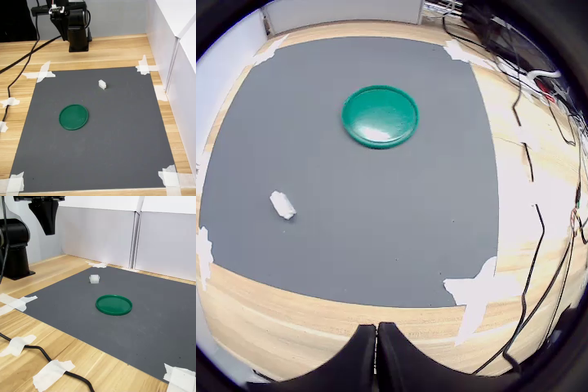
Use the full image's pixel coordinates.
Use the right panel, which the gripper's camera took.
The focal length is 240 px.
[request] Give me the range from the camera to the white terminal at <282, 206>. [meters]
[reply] The camera is 0.196 m from the white terminal at <282, 206>.
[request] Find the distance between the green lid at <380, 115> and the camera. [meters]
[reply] I'd say 0.243 m.
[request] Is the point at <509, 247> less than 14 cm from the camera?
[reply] no
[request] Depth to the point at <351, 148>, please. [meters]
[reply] Depth: 0.236 m.
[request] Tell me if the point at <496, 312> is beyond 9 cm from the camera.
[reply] yes
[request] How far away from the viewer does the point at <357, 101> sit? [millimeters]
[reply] 245 mm from the camera.
